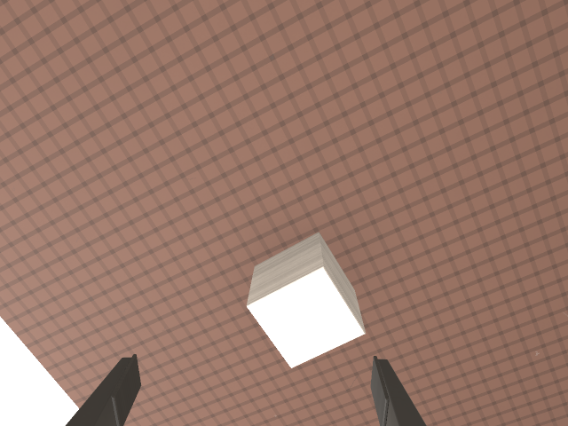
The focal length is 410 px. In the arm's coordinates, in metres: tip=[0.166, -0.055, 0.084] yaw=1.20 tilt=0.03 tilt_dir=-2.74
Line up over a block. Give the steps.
Block: at (304, 301)
Spot straight below the gripper: (273, 233)
Offset right in the image ~ 0.018 m
Offset up in the image ~ -0.018 m
Image right, in the arm's axes = (cos(yaw), sin(yaw)) = (cos(1.20), sin(1.20)) = (0.362, 0.932)
Image up, in the arm's axes = (-sin(yaw), cos(yaw)) = (-0.932, 0.362)
Move = offset right * image right + offset up * image up = 0.018 * (0.362, 0.932) + (-0.018) * (-0.932, 0.362) = (0.023, 0.010) m
Goal = tip + move = (0.166, -0.055) + (0.023, 0.010) = (0.189, -0.045) m
Length of the move = sqrt(0.023**2 + 0.010**2) = 0.025 m
Already lined up (within 0.02 m)? 0.025 >= 0.02, so no
